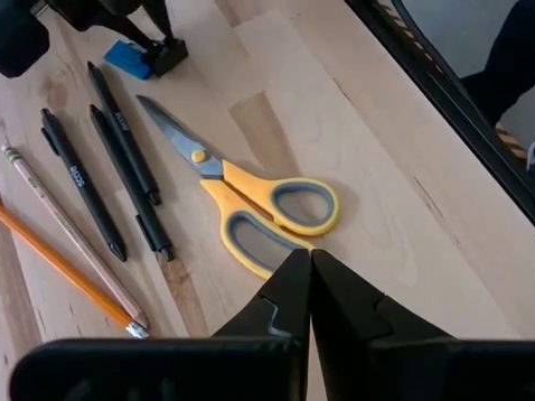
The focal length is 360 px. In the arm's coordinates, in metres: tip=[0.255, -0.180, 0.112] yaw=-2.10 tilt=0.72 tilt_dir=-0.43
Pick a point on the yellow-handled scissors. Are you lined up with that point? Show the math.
Yellow-handled scissors: at (259, 205)
Spot straight below the gripper: (318, 306)
Offset right in the image ≈ -0.038 m
Offset up in the image ≈ 0.066 m
Image right, in the arm's axes = (cos(yaw), sin(yaw)) = (cos(-2.10), sin(-2.10)) = (-0.505, -0.863)
Image up, in the arm's axes = (-sin(yaw), cos(yaw)) = (0.863, -0.505)
Move = offset right * image right + offset up * image up = -0.038 * (-0.505, -0.863) + 0.066 * (0.863, -0.505) = (0.076, -0.001) m
Target = tip + move = (0.255, -0.180) + (0.076, -0.001) = (0.331, -0.181) m
Length of the move = sqrt(0.076^2 + (-0.001)^2) = 0.076 m
Lined up (within 0.02 m)? 0.076 >= 0.02, so no
